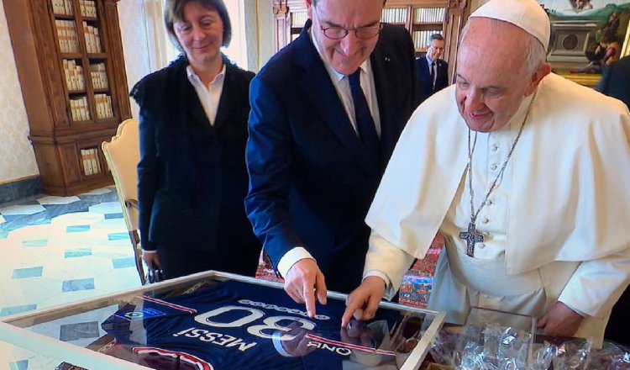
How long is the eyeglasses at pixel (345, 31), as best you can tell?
0.4 feet.
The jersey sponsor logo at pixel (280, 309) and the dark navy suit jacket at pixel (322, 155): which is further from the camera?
The dark navy suit jacket.
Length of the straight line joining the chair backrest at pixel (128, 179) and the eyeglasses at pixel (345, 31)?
4.3 feet.
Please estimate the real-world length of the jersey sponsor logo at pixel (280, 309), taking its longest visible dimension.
0.6 feet.
